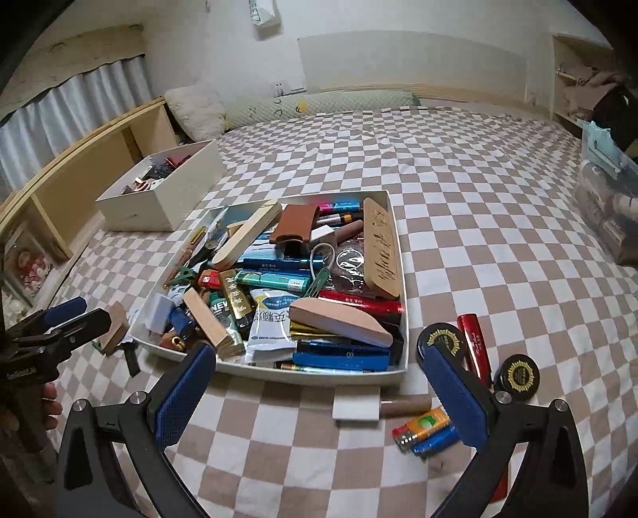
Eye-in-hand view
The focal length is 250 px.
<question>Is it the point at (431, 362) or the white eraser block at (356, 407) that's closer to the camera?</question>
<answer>the point at (431, 362)</answer>
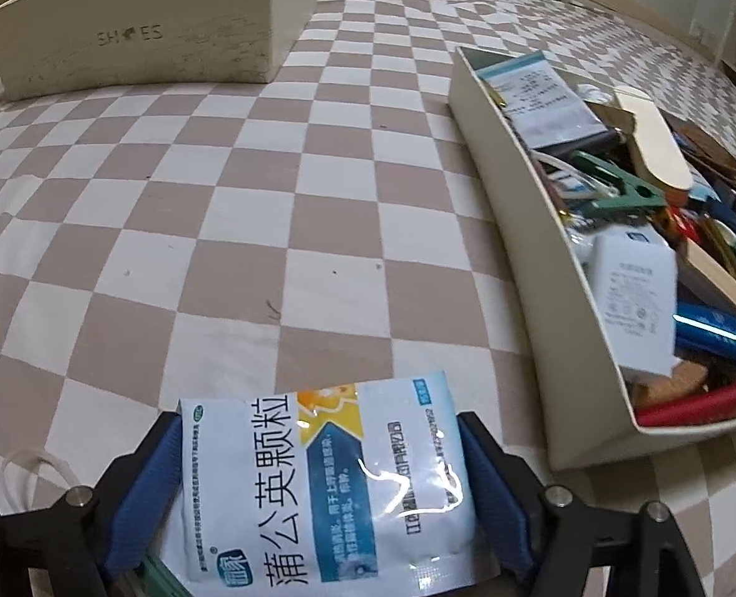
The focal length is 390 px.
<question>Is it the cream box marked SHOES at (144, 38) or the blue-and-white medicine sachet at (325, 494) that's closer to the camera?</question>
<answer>the blue-and-white medicine sachet</answer>
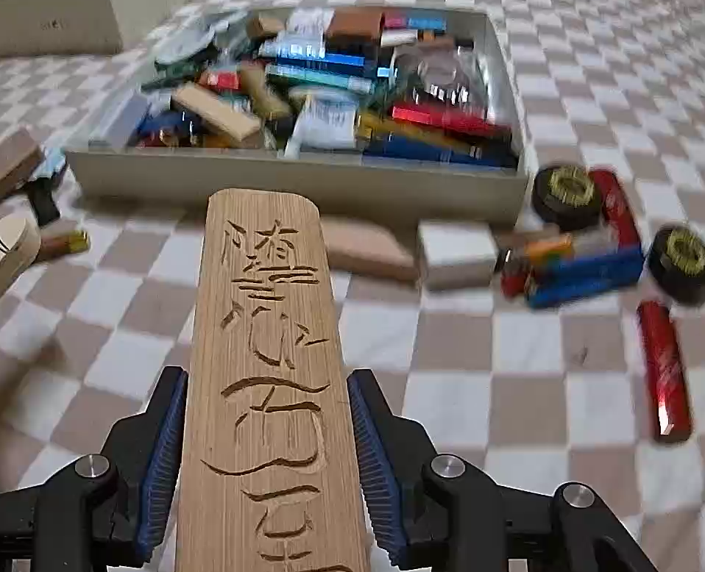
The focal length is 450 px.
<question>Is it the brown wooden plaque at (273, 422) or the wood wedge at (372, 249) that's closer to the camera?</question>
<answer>the brown wooden plaque</answer>
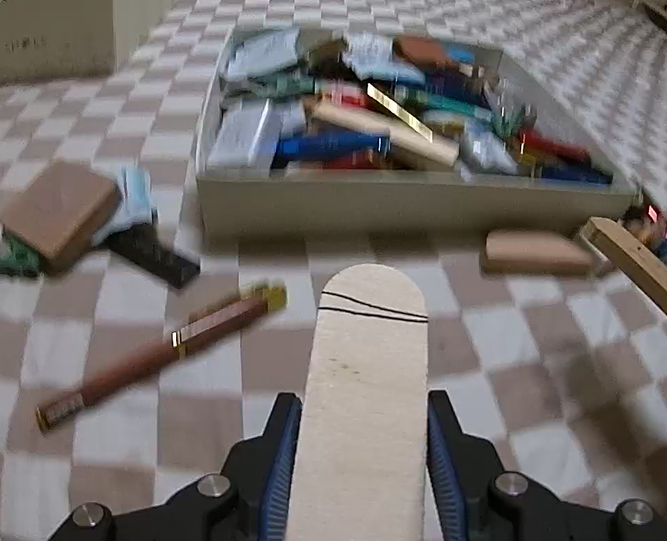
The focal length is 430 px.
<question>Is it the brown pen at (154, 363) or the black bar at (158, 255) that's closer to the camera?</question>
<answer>the brown pen</answer>
